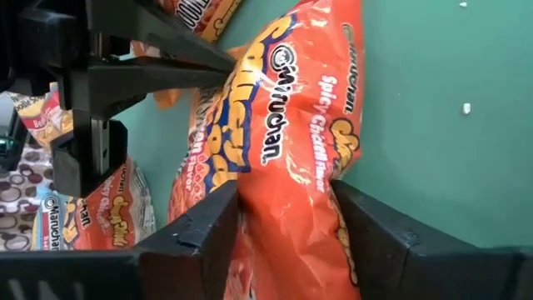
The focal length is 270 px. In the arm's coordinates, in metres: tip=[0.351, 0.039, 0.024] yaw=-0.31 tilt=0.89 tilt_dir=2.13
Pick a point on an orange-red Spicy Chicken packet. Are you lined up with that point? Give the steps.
Orange-red Spicy Chicken packet: at (278, 123)
Spot straight below the gripper: (292, 196)
Error right in the picture ≈ 0.011 m, after correcting for the viewing angle (in raw pixels, the point is left of the landing spot)
Error up in the picture ≈ 0.024 m
Picture right, in the arm's axes = (cos(yaw), sin(yaw)) = (cos(-0.31), sin(-0.31)) = (0.952, -0.305)
Picture up, in the arm's axes = (-sin(yaw), cos(yaw)) = (0.305, 0.952)
Move = error right × picture right + error up × picture up = 0.011 × (0.952, -0.305) + 0.024 × (0.305, 0.952) = (0.018, 0.019) m
Goal = tip + move = (0.351, 0.039) + (0.018, 0.019) = (0.369, 0.058) m
Length of the move = √(0.018² + 0.019²) = 0.026 m
Lined up (within 0.02 m)? 0.026 ≥ 0.02, so no
